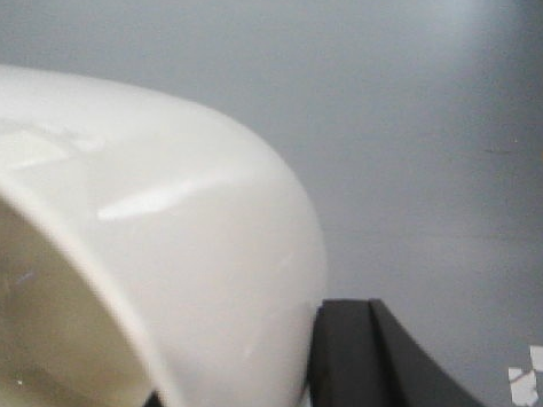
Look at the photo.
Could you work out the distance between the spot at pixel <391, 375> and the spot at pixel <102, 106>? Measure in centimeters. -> 6.7 centimeters
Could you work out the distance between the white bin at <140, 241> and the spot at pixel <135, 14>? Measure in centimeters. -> 168.6 centimeters
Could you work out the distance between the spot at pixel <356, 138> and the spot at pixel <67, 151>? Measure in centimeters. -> 145.2 centimeters
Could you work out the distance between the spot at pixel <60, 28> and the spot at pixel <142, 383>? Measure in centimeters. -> 192.1 centimeters
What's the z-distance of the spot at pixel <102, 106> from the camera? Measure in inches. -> 4.0 inches
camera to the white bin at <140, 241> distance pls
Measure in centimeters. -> 8.7 centimeters
